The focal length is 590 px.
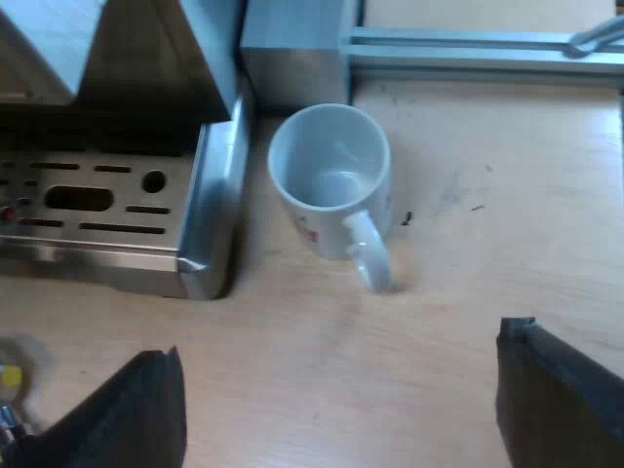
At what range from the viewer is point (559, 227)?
1.500 ft

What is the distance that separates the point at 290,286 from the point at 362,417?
0.113 metres

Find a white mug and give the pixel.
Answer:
(331, 180)

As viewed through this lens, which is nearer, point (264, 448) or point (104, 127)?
point (264, 448)

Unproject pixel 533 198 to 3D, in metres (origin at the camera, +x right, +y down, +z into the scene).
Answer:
(0.167, -0.036, 0.468)

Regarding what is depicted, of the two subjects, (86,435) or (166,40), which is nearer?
(86,435)

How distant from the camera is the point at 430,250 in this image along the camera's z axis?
46.2 centimetres

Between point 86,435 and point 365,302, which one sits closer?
point 86,435

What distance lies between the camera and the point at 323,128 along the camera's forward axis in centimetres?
42.6

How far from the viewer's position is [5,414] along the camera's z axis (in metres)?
0.431

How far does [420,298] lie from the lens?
449mm

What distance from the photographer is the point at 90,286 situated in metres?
0.484

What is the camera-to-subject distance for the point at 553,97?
499 millimetres

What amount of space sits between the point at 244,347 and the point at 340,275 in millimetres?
92

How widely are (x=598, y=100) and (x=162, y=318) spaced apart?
0.393 meters

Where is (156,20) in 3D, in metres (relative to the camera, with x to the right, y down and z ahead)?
(-0.103, -0.140, 0.376)

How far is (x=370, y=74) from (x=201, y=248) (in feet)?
0.721

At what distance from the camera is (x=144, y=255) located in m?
0.427
